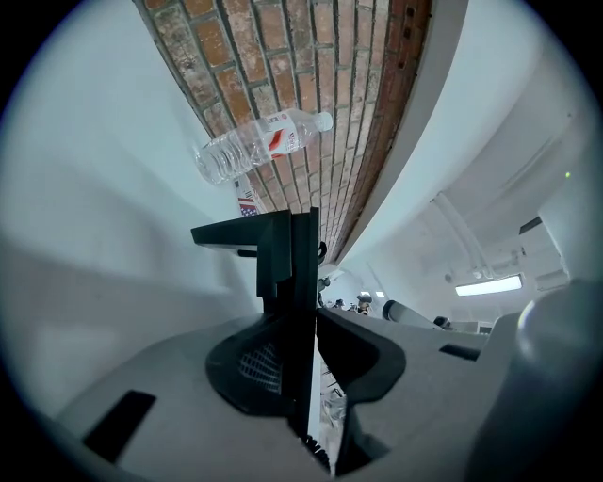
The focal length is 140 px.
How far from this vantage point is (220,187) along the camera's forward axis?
24.6 centimetres

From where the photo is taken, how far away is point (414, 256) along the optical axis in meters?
2.448

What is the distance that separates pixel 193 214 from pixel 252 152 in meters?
0.121

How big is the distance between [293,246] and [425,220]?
10.068 feet

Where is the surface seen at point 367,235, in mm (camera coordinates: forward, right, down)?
(1518, 731, -46)

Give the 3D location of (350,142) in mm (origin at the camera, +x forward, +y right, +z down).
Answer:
(486, 191, -387)

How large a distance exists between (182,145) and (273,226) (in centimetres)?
20.1

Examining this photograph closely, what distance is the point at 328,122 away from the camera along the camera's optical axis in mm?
202

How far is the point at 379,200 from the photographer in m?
0.830

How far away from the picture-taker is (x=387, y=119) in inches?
16.59

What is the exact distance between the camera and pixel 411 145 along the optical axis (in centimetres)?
43.9

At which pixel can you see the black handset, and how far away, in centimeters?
(293,274), 9.9 centimeters

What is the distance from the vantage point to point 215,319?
4.12 inches

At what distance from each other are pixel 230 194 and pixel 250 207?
5.4 centimetres

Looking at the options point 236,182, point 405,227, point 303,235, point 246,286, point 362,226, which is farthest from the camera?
point 405,227

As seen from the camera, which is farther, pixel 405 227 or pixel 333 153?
pixel 405 227

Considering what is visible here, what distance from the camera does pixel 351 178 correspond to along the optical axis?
2.304 feet

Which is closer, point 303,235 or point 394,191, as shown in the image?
point 303,235
